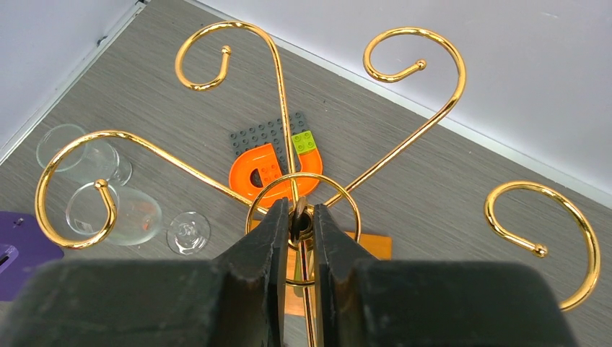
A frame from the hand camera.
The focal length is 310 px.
From the surface at (96,110) to the surface at (552,32) it is 26.4 inches.
From the surface at (53,331) to the surface at (409,212) it is 19.1 inches.
From the surface at (132,31) to the surface at (556,250) it is 32.1 inches.
Judging by eye, the surface at (556,250) is 17.9 inches from the camera.
Measured from the camera, the closer of the surface at (53,331) and the surface at (96,110) is the surface at (53,331).
The surface at (552,32) appears at a camera distance of 12.9 inches.
